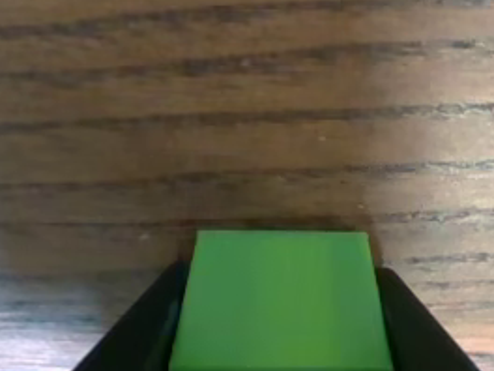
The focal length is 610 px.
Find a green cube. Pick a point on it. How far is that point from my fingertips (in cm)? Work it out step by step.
Where the fingertips would meet: at (284, 291), depth ≈ 9.8 cm
Green cube: at (283, 366), depth ≈ 7.2 cm
Forward = object depth - fingertip depth = 7.2 - 9.8 = -2.6 cm
Right of the fingertips ≈ 0.0 cm
Down from the fingertips ≈ 0.1 cm
Total distance = √(forward² + right² + down²) = √((-2.6)² + 0.0² + 0.1²) = 2.6 cm
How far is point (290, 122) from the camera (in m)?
0.091
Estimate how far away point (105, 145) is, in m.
0.091
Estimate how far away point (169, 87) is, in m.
0.088
